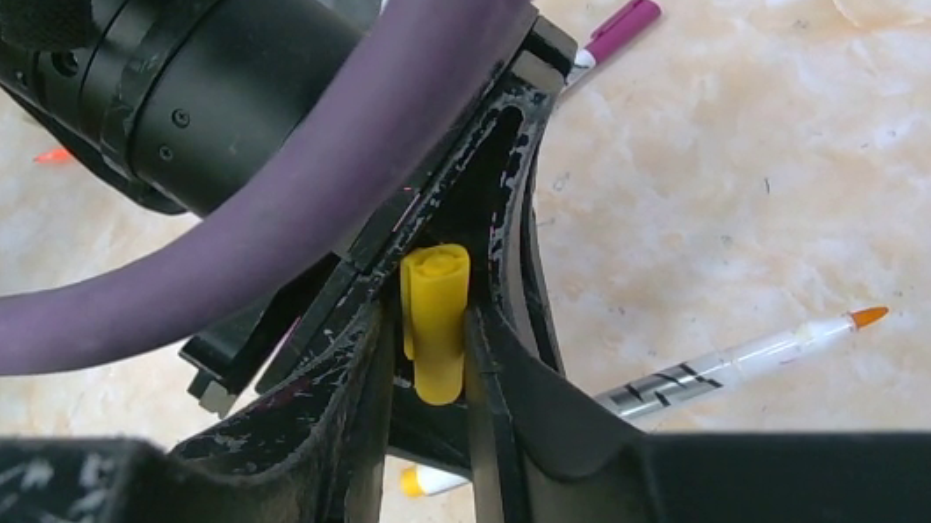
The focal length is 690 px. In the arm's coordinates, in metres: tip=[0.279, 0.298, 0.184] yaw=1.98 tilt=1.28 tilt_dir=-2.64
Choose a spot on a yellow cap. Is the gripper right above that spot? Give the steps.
Yellow cap: at (433, 272)
Going straight down, the gripper lands at: (428, 318)
Gap right in the image ≈ 0.007 m
Gap up in the image ≈ 0.003 m
Image right, in the arm's axes = (cos(yaw), sin(yaw)) = (cos(1.98), sin(1.98)) = (-0.398, 0.917)
Image up, in the arm's axes = (-sin(yaw), cos(yaw)) = (-0.917, -0.398)
Move = gap right · image right + gap up · image up = 0.007 · (-0.398, 0.917) + 0.003 · (-0.917, -0.398) = (-0.006, 0.005) m
New position = tip + move = (0.279, 0.298) + (-0.006, 0.005) = (0.273, 0.303) m
Length of the move = √((-0.006)² + 0.005²) = 0.008 m
Lined up (within 0.02 m)? 0.008 < 0.02, so yes
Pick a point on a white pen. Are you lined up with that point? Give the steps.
White pen: at (721, 369)
Going straight down, the gripper lands at: (428, 318)
Gap right in the image ≈ 0.062 m
Gap up in the image ≈ -0.008 m
Image right, in the arm's axes = (cos(yaw), sin(yaw)) = (cos(1.98), sin(1.98)) = (-0.398, 0.917)
Image up, in the arm's axes = (-sin(yaw), cos(yaw)) = (-0.917, -0.398)
Move = gap right · image right + gap up · image up = 0.062 · (-0.398, 0.917) + (-0.008) · (-0.917, -0.398) = (-0.017, 0.060) m
New position = tip + move = (0.279, 0.298) + (-0.017, 0.060) = (0.262, 0.358) m
Length of the move = √((-0.017)² + 0.060²) = 0.062 m
Lined up (within 0.02 m)? 0.062 ≥ 0.02, so no
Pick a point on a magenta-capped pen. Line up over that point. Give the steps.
Magenta-capped pen: at (640, 13)
Going straight down, the gripper lands at: (428, 318)
Gap right in the image ≈ 0.061 m
Gap up in the image ≈ 0.186 m
Image right, in the arm's axes = (cos(yaw), sin(yaw)) = (cos(1.98), sin(1.98)) = (-0.398, 0.917)
Image up, in the arm's axes = (-sin(yaw), cos(yaw)) = (-0.917, -0.398)
Move = gap right · image right + gap up · image up = 0.061 · (-0.398, 0.917) + 0.186 · (-0.917, -0.398) = (-0.195, -0.018) m
New position = tip + move = (0.279, 0.298) + (-0.195, -0.018) = (0.084, 0.280) m
Length of the move = √((-0.195)² + (-0.018)²) = 0.196 m
Lined up before the move (within 0.02 m)? 0.196 ≥ 0.02, so no
